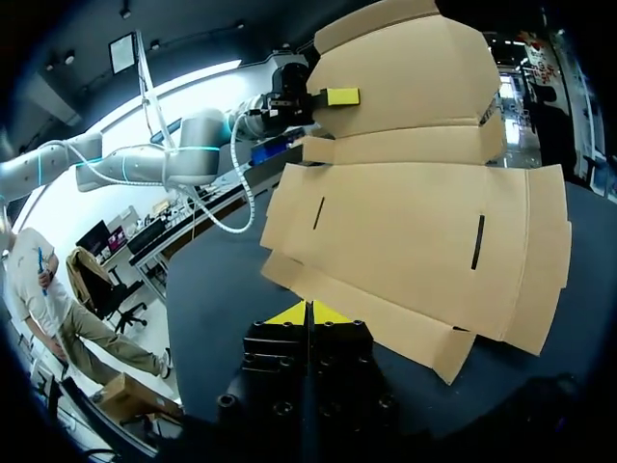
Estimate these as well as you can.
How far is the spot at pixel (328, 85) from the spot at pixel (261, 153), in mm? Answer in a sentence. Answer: Between the spot at pixel (328, 85) and the spot at pixel (261, 153), the distance is 2095 millimeters.
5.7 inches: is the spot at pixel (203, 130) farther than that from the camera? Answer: Yes
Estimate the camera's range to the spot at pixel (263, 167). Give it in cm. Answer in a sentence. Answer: Seen from the camera, the spot at pixel (263, 167) lies at a depth of 171 centimeters.
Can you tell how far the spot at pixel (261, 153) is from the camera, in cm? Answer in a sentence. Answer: Looking through the camera, the spot at pixel (261, 153) is about 211 centimeters away.
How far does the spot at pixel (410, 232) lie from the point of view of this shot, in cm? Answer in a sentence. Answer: The estimated depth of the spot at pixel (410, 232) from the camera is 16 centimeters.
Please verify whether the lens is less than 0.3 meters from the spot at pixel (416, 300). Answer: Yes
